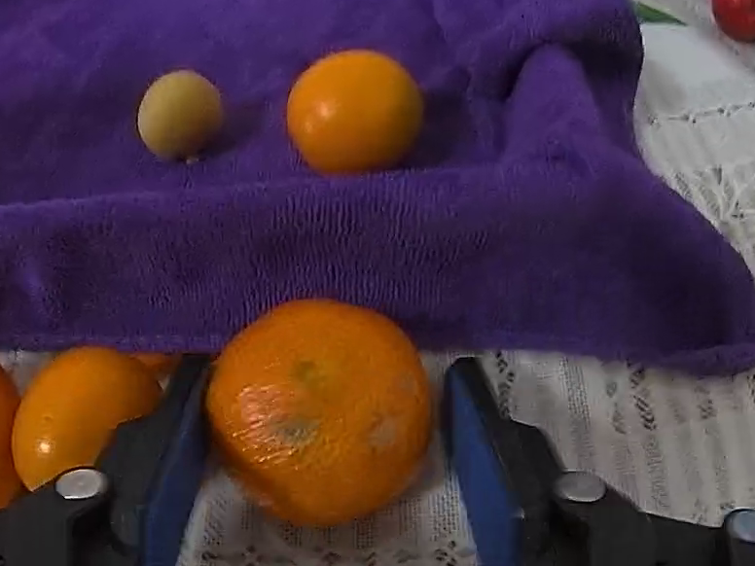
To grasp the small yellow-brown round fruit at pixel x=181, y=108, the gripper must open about 2.6 centimeters.
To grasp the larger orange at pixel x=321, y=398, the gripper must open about 3.9 centimeters.
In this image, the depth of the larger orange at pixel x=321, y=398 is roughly 9.5 centimeters.
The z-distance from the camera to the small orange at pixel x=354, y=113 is 14.4 centimeters.
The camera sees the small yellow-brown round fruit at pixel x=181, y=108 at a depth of 16.6 centimeters.
